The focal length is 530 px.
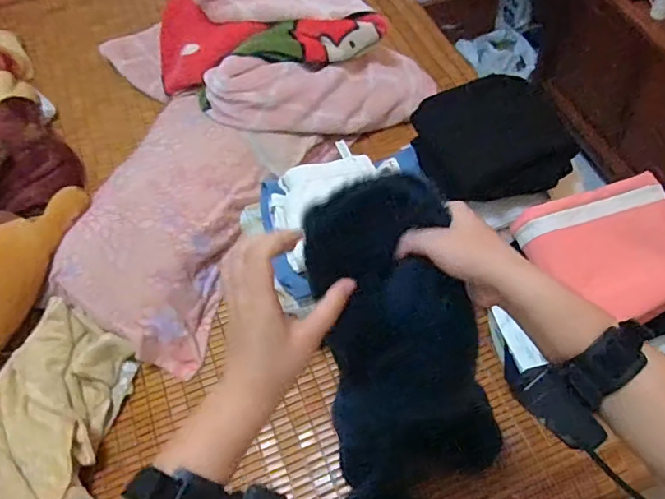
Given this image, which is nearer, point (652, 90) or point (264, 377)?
point (264, 377)

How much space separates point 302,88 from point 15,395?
81.0cm

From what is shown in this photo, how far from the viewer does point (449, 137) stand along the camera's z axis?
3.104 feet

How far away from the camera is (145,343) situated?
0.99 metres

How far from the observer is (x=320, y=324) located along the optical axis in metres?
0.39

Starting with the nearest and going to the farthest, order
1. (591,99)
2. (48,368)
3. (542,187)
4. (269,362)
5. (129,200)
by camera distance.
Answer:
(269,362)
(542,187)
(48,368)
(129,200)
(591,99)

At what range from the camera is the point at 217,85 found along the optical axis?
1.22 metres

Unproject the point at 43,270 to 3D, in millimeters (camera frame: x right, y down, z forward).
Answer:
(-557, 48, 1105)

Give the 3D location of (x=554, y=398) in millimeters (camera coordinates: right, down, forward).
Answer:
(167, 112, 369)

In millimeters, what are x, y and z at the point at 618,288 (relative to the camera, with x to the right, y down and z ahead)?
(425, 58, 736)

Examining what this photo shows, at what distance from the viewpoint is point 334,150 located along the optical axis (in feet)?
4.17

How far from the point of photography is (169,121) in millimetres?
1252

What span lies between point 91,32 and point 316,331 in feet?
5.59

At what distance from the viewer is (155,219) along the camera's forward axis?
1.07 m

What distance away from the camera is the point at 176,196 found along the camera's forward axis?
1121mm

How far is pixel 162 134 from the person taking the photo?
48.64 inches

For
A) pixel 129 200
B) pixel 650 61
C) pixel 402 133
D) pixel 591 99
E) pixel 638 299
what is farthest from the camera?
pixel 591 99

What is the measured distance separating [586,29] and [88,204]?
152.2cm

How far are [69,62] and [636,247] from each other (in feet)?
5.27

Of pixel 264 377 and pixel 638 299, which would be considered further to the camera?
pixel 638 299

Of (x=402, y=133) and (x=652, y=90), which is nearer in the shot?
(x=402, y=133)

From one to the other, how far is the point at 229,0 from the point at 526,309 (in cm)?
111.8

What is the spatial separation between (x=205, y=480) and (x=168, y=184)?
2.861 feet
